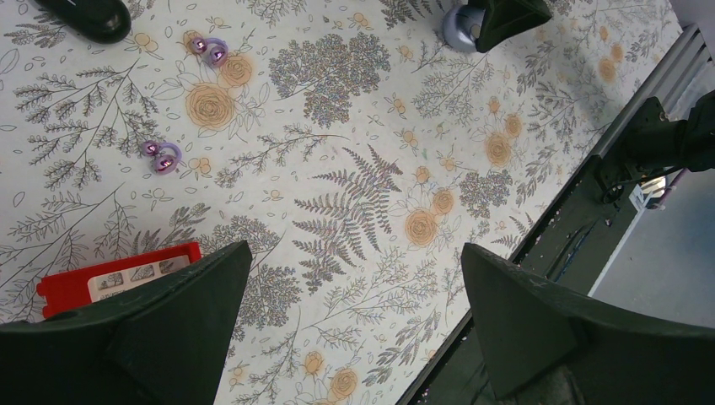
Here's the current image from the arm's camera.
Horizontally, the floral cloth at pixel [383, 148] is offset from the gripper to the right.
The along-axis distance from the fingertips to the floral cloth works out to 20.8 centimetres.
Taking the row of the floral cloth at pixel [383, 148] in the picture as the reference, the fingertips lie below it.
